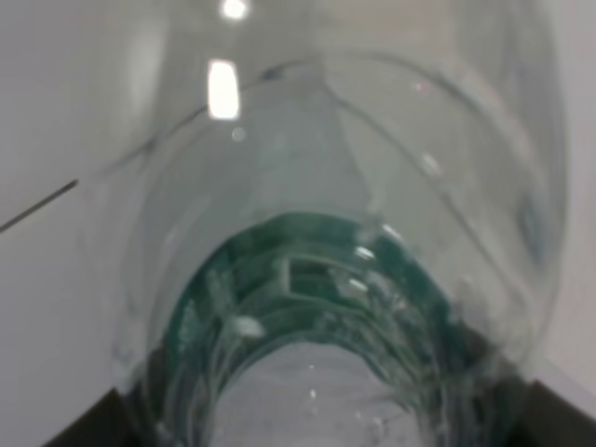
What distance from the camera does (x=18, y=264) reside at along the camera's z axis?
345 millimetres

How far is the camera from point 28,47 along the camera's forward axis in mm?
333

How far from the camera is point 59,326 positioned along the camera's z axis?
0.359 m

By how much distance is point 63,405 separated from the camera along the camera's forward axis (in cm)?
36.7

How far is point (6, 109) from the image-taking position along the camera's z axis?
324mm

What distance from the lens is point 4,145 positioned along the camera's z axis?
333 millimetres

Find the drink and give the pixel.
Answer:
(354, 280)

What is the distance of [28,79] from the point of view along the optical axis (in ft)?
1.106

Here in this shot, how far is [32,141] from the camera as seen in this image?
336mm
